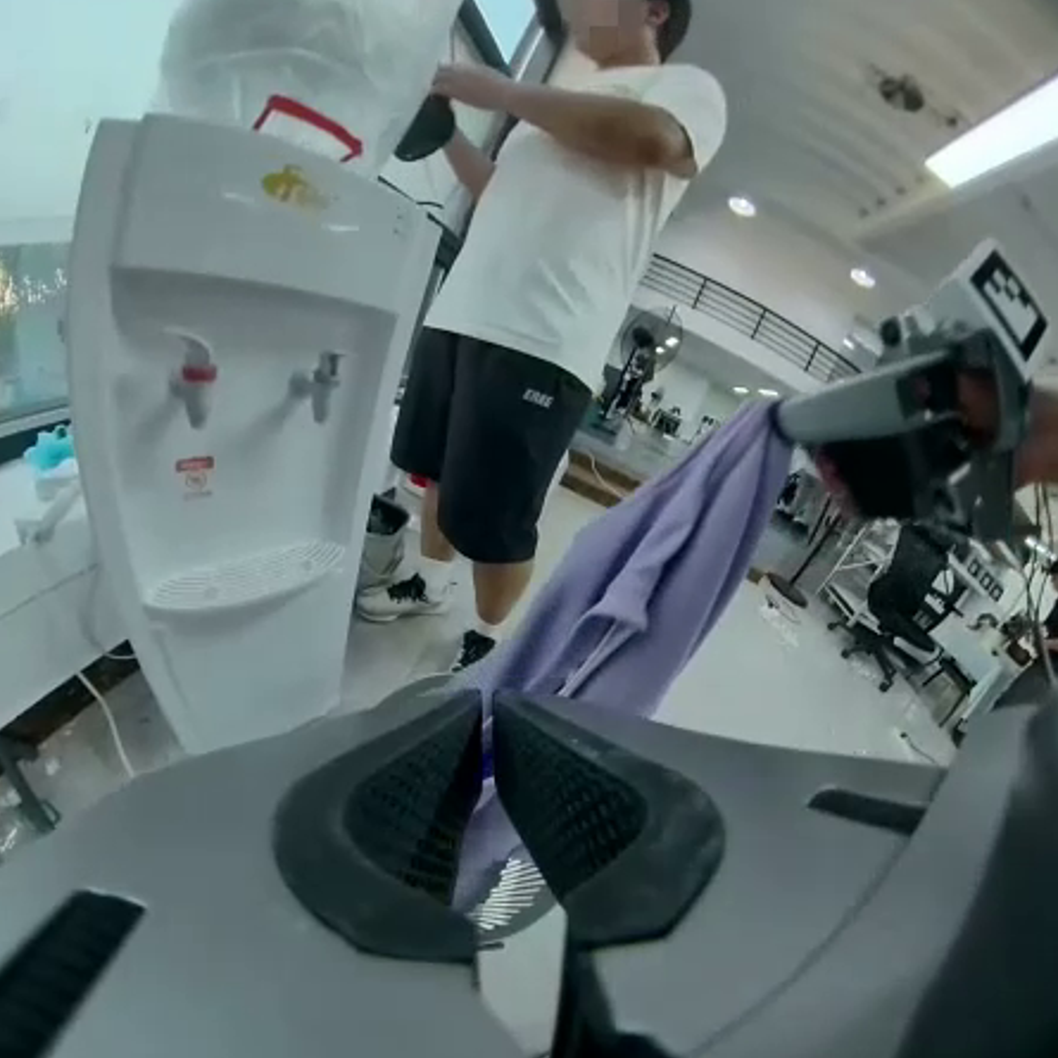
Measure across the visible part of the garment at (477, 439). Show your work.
True size ≈ 32.8 cm
Endpoints: (444, 532), (510, 351)
Apparent size = √((510 − 444)² + (532 − 351)²) = 193 px
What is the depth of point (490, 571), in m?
0.701
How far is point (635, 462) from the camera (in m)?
2.849
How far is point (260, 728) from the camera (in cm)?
50.1
